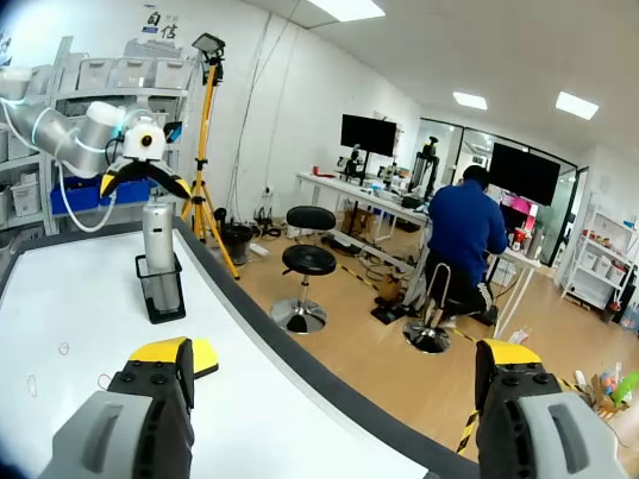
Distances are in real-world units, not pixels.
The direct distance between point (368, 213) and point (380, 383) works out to two hundred sixty-five centimetres.
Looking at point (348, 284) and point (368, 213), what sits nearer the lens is point (348, 284).
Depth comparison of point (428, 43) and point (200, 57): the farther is point (428, 43).
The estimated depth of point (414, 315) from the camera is one hundred eighty-two centimetres.
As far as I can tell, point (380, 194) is two hundred three centimetres from the camera.
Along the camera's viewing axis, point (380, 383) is one hundred nineteen centimetres out.
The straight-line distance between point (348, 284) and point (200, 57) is two hundred thirty-two centimetres.
